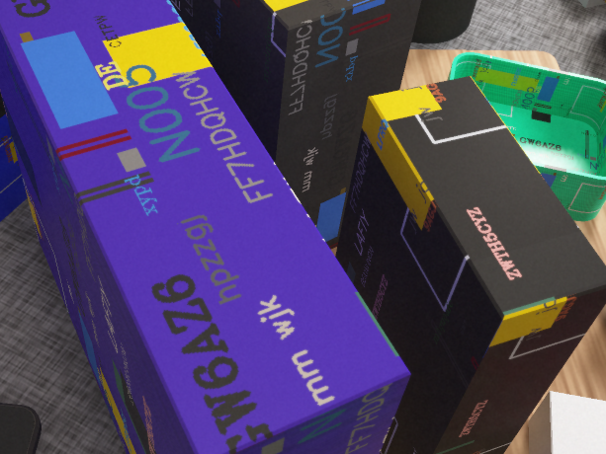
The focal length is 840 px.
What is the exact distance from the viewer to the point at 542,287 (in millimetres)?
236

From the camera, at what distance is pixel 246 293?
22.0cm

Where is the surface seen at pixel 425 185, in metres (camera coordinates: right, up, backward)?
(0.037, 0.013, -0.256)

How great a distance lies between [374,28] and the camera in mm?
327

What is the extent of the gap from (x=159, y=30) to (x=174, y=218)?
0.08 meters

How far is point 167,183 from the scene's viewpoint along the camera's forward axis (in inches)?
9.46

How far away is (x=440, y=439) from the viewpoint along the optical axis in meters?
0.29

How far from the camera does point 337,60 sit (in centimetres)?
32.9

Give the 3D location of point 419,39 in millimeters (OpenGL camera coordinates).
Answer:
(76, 123, -551)

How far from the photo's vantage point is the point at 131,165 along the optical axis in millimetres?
243

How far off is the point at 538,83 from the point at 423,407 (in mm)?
271

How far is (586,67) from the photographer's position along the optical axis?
1.820ft

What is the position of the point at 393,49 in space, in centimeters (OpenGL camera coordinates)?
(3.7, 7.3, -34.5)

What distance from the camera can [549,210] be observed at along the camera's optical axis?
0.25 m
